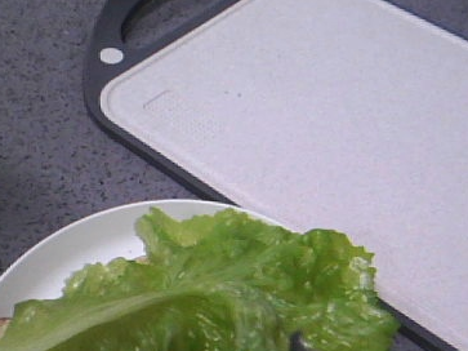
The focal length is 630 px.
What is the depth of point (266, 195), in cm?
36.1
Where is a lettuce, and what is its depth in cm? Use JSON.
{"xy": [227, 283], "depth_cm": 27.4}
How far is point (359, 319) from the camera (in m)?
0.27
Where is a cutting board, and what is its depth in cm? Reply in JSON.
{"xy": [308, 103], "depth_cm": 41.6}
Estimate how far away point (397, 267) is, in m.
0.34
